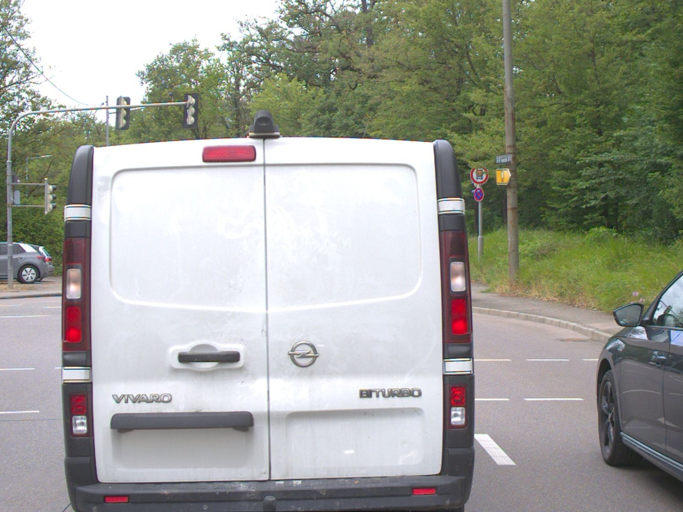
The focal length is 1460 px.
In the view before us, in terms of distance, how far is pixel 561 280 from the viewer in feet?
100

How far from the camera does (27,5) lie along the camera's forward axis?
63.7 m

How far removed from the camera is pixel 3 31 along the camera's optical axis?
61.2 metres

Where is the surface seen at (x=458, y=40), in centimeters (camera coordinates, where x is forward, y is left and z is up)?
(6408, -512, 938)

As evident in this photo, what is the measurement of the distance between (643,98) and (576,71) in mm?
1943

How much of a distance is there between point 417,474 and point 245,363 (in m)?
0.85

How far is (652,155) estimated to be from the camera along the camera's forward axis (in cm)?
3793

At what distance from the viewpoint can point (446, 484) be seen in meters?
6.13

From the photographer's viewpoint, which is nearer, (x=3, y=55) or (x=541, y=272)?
(x=541, y=272)

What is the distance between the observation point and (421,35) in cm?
6396

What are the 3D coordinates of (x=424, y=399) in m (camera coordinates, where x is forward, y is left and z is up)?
(6.14, -0.35, -0.60)

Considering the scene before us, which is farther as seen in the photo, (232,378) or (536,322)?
(536,322)

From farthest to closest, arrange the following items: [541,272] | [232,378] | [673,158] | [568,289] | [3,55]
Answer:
[3,55] → [673,158] → [541,272] → [568,289] → [232,378]

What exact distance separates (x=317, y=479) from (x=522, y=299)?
24.6m

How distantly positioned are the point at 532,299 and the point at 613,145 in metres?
9.46

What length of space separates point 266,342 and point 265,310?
0.13 m

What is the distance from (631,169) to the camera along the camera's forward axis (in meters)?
39.1

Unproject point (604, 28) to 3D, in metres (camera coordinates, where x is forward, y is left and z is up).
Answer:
(38.99, -7.00, 6.03)

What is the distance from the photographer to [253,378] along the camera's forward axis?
6.08m

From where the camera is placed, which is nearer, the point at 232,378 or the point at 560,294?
the point at 232,378

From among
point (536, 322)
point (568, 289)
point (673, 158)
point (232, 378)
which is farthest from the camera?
point (673, 158)

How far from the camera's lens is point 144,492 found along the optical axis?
6098mm

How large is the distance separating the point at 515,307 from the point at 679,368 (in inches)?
768
